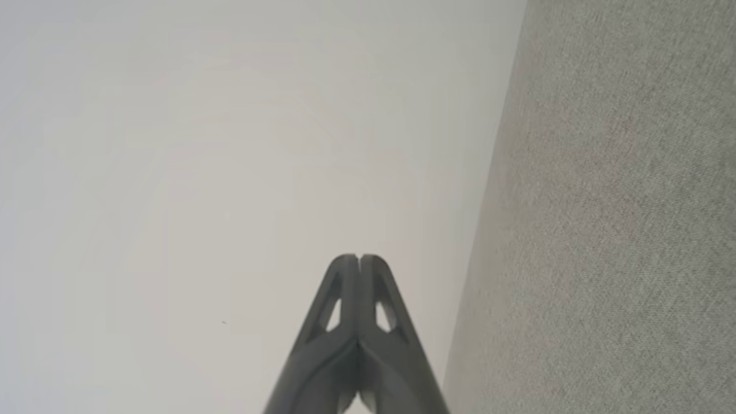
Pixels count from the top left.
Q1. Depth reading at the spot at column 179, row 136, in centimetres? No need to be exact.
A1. 51

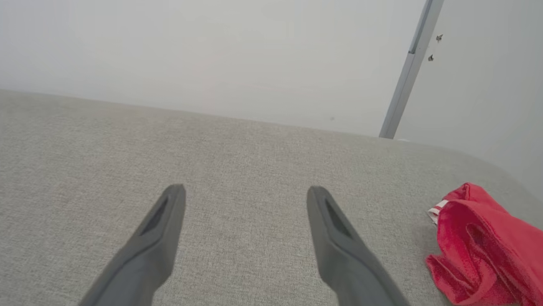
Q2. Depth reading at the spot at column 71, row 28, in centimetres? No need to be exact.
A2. 53

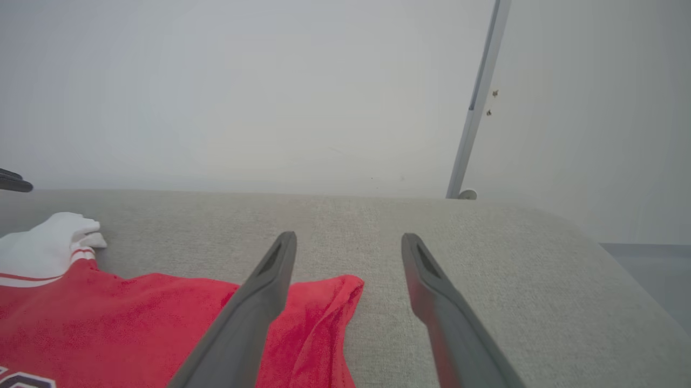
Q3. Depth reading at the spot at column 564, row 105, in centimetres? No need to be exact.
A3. 57

